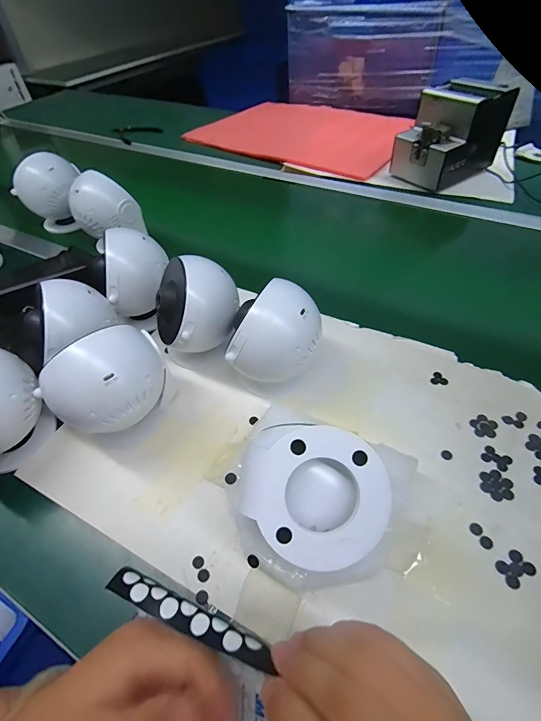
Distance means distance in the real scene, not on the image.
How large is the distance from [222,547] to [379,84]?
1.18 metres

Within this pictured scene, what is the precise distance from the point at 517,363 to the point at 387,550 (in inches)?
32.75

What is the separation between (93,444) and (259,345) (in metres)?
0.21

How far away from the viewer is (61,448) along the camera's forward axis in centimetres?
38.1

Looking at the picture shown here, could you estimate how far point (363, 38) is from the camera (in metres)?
0.92

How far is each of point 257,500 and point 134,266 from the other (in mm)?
317

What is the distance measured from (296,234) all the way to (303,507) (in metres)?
1.12

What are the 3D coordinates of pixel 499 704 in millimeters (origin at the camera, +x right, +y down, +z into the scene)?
(158, 237, 248)

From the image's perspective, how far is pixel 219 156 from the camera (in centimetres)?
87.5

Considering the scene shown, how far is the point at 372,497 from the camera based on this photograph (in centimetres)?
22.5

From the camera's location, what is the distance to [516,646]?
26.3cm

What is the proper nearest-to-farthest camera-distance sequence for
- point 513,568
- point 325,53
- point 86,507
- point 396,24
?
1. point 513,568
2. point 86,507
3. point 396,24
4. point 325,53

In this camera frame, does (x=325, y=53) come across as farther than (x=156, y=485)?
Yes

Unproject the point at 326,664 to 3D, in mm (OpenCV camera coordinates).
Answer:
(24, 132, 157)

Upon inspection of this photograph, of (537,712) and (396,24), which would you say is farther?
(396,24)

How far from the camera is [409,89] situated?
0.97 meters

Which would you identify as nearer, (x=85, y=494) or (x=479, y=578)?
(x=479, y=578)

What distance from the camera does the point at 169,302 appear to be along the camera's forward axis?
38.9cm

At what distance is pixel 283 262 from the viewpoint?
126.8 centimetres

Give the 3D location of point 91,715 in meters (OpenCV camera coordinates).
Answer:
(-0.083, 0.165, 0.167)

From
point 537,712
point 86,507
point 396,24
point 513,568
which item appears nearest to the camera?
point 537,712

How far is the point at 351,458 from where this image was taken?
0.23 meters

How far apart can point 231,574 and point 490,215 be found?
0.74 meters
